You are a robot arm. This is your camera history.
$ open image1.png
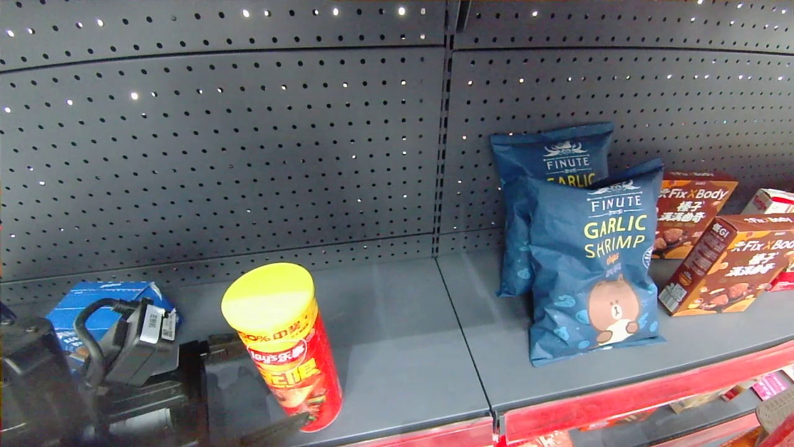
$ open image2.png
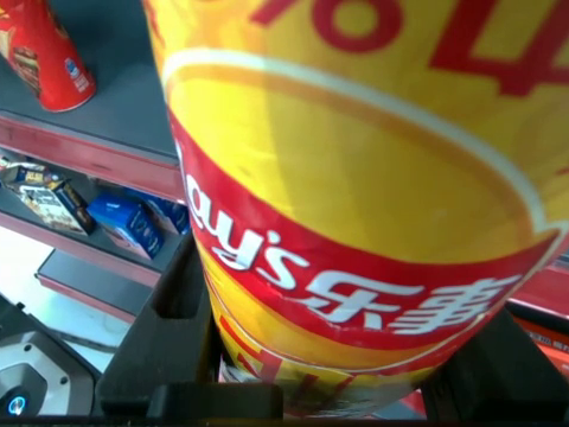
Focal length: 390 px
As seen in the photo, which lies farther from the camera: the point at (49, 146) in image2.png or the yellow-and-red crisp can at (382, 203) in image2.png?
The point at (49, 146) in image2.png.

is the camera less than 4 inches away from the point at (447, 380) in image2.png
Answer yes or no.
Yes.

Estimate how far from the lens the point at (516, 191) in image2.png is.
1.6 inches.

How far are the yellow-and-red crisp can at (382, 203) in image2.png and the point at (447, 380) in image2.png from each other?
2.3 inches.

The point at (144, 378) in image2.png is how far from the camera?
2.8 inches.

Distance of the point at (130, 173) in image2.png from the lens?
15.1 inches.

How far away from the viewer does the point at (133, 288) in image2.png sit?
46.6 inches.

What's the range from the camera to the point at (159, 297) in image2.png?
3.5 inches.

